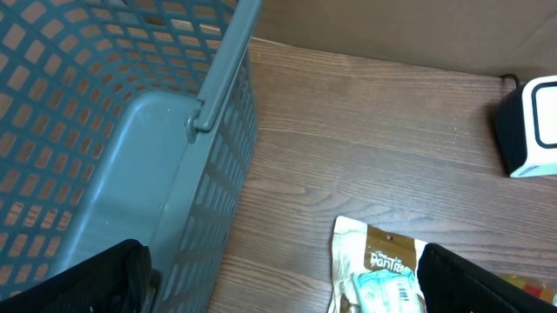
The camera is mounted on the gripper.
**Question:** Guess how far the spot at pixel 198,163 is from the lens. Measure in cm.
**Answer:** I'd estimate 16.4 centimetres.

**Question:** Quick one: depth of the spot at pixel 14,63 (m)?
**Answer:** Approximately 0.281 metres.

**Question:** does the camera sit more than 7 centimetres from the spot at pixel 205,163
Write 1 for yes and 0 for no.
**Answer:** 1

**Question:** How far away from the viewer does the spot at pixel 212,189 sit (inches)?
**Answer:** The depth is 9.9 inches.

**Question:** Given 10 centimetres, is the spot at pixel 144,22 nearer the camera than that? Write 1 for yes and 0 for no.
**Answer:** 0

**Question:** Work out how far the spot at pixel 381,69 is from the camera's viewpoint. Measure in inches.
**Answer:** That's 19.3 inches.

